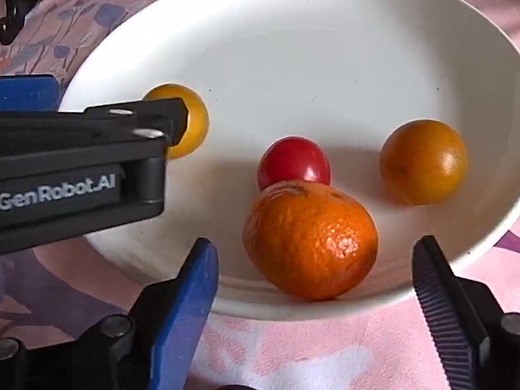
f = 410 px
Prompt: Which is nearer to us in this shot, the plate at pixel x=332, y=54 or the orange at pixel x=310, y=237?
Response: the orange

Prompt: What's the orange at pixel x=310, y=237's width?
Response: 43 millimeters

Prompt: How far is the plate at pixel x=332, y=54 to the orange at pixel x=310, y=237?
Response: 158 millimeters

